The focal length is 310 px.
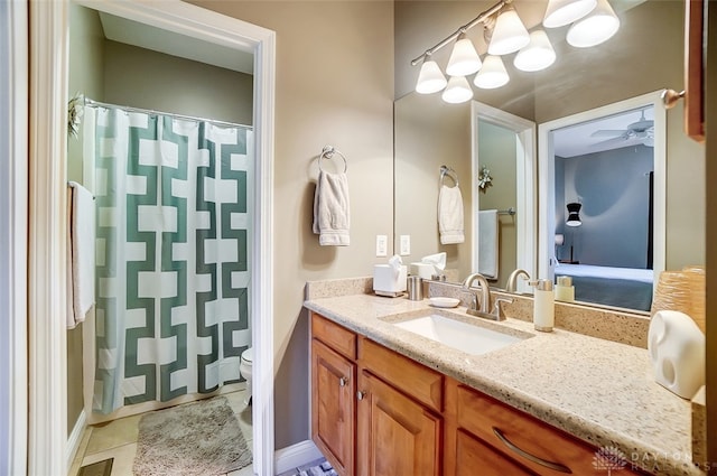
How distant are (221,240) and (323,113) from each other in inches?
51.5

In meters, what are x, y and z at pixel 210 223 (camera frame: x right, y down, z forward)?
(-1.12, -0.11, 2.34)

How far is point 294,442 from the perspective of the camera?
62.7 inches

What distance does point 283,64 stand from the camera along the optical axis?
1566mm

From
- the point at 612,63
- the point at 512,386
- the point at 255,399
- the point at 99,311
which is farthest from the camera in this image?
the point at 99,311

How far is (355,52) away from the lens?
5.83 ft

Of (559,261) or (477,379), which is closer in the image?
(477,379)

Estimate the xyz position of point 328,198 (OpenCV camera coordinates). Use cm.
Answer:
(-15, -20, 158)

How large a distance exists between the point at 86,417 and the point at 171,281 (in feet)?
2.97

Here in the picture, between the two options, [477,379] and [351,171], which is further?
[351,171]

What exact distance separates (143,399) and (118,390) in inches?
7.2

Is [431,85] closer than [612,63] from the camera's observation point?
No

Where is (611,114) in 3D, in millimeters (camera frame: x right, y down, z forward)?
(828, -404, 1018)

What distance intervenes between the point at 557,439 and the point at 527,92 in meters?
1.21

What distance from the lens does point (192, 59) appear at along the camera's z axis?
101 inches

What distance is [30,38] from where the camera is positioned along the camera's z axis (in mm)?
1122

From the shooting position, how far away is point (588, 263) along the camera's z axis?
3.59ft

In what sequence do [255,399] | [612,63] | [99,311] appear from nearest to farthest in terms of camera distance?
[612,63]
[255,399]
[99,311]

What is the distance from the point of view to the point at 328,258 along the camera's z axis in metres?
1.69

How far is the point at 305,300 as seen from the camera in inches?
63.9

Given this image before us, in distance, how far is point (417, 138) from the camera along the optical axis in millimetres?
1836

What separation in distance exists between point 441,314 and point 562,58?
1.09m

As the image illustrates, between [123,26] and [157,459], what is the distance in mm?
2704
